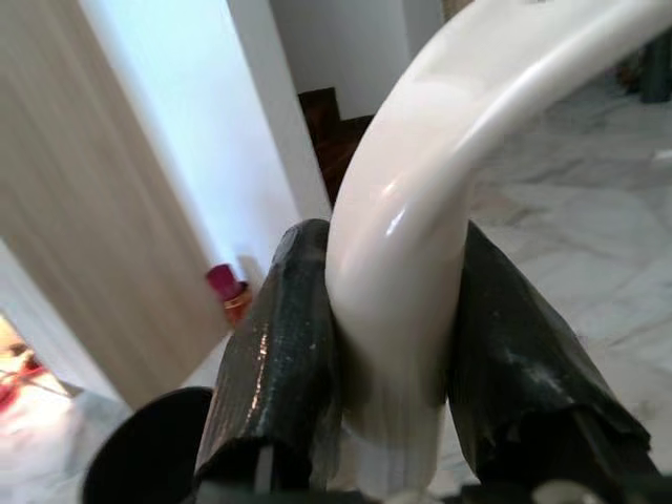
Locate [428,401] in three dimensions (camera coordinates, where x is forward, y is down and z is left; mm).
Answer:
(72, 27, -16)

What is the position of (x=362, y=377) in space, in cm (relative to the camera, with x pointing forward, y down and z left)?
(6.6, 2.1, -0.4)

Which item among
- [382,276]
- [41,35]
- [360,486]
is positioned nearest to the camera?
[382,276]

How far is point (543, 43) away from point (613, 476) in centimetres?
6.7

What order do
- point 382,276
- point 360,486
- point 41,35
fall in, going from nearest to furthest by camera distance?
1. point 382,276
2. point 360,486
3. point 41,35

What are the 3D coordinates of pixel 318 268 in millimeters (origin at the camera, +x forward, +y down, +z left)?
(68, 4, 3)

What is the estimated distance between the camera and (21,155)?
0.921 metres

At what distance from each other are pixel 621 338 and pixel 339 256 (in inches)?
46.00

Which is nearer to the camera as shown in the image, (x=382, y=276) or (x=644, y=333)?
(x=382, y=276)

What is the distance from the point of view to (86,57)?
1.036 metres

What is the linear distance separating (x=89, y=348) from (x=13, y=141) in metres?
0.512

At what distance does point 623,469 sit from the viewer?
0.064 metres

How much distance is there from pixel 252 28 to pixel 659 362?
3.841 feet

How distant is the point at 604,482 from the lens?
0.208 feet

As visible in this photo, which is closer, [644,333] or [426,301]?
[426,301]

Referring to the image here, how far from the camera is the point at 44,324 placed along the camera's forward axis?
107.8cm

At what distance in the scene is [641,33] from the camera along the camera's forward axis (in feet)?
0.204

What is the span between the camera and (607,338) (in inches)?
39.29

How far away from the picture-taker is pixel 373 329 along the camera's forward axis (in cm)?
6.1

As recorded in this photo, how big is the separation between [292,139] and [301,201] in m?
0.157

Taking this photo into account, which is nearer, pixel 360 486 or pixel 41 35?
pixel 360 486

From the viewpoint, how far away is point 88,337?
1038 millimetres
